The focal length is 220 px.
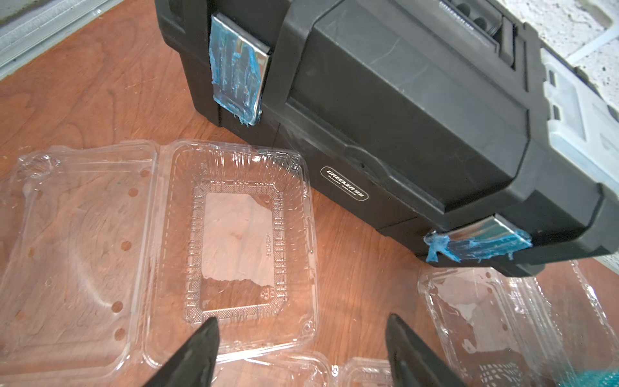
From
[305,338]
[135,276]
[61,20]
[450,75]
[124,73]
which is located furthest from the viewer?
[61,20]

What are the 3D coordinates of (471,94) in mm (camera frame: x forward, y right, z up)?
(142, 108, 62)

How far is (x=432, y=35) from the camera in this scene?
14.1 centimetres

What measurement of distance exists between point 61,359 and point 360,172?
27.9cm

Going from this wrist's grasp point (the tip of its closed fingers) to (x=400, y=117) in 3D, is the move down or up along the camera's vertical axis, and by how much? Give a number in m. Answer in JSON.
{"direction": "up", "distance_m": 0.101}

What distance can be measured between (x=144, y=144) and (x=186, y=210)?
0.085 meters

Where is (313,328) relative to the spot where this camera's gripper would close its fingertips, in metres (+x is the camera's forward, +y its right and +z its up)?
(0.136, 0.007, -0.081)

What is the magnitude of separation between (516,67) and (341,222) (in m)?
0.205

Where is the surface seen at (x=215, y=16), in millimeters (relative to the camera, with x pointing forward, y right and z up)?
(144, -61, 113)

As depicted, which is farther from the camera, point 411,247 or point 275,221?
point 411,247

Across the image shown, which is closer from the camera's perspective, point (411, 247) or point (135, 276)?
point (135, 276)

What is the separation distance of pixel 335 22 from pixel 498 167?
0.454ft

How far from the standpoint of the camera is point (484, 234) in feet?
0.607

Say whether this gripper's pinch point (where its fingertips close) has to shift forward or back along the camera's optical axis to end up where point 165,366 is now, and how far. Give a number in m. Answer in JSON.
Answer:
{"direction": "back", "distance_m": 0.029}

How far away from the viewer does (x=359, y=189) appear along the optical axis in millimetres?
231

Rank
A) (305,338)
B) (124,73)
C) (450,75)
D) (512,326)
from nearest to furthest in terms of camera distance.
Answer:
(450,75) → (305,338) → (124,73) → (512,326)

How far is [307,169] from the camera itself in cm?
24.9

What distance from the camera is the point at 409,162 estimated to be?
0.173 m

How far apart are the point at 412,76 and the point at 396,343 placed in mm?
138

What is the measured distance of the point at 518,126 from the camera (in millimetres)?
147

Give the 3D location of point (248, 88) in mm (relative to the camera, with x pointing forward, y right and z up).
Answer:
(174, -47, 81)

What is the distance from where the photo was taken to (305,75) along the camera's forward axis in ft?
0.505

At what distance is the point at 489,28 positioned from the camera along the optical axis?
18.0 centimetres

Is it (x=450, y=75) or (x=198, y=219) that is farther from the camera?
(x=198, y=219)

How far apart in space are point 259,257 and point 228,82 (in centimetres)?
16.1

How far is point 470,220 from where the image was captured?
0.183 meters

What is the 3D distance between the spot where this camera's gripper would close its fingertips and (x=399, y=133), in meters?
0.131
